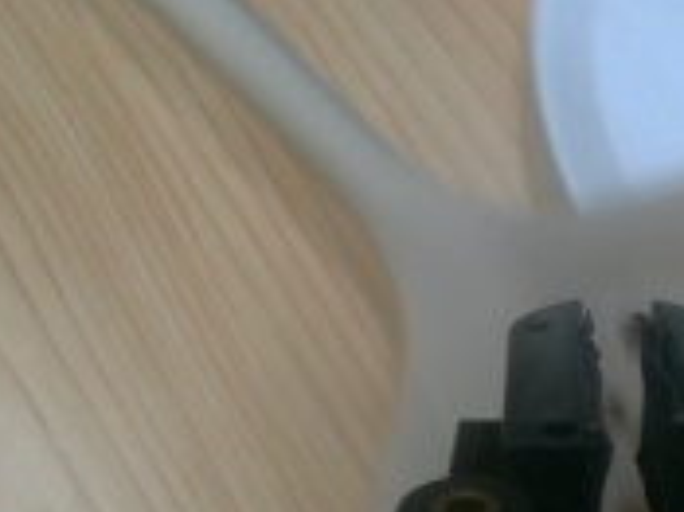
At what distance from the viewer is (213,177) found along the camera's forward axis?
0.178m

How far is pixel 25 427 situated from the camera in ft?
0.518

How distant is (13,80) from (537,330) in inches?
5.27

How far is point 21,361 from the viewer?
6.44 inches

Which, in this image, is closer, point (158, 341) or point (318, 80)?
point (158, 341)

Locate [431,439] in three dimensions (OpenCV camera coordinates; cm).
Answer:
(1.5, 3.0, 13.7)

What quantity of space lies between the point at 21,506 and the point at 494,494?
10.5 centimetres

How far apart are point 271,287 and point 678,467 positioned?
10.2 cm

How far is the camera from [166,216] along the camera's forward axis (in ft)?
0.574

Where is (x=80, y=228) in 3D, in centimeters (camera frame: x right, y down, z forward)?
(-4.7, -0.4, 17.5)

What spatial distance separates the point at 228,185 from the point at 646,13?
0.095m

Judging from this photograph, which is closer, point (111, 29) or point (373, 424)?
point (373, 424)

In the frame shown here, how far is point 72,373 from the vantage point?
0.162 meters

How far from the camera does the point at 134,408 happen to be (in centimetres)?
15.8

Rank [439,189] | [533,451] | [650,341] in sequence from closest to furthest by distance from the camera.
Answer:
[533,451], [650,341], [439,189]

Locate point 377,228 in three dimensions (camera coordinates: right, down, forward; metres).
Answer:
(0.007, -0.005, 0.167)

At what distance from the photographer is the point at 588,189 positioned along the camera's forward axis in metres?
0.161

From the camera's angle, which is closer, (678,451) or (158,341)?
(678,451)

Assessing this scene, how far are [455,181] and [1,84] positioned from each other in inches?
3.60

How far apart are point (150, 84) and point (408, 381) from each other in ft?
0.277

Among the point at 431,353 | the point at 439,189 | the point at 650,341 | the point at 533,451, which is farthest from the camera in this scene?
the point at 439,189

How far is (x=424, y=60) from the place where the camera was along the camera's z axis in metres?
0.189

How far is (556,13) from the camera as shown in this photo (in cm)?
17.9
